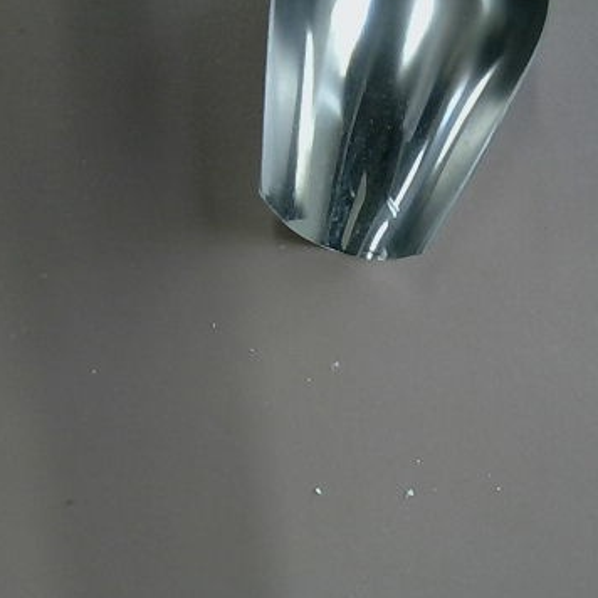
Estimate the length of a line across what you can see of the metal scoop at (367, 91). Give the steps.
Real size: about 9.2 cm
Endpoints: (262, 87), (514, 98)
Size in pixels = sqrt((514 - 262)^2 + (98 - 87)^2) = 252 px
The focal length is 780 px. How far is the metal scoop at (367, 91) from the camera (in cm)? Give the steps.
Depth = focal length * real size / size in pixels = 780 * 9.2 / 252 = 28.5 cm
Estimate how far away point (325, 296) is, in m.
0.32
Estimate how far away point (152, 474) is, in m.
0.33
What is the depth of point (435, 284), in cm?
32.2
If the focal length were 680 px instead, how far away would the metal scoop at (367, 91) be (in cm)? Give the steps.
Depth = focal length * real size / size in pixels = 680 * 9.2 / 252 = 24.8 cm
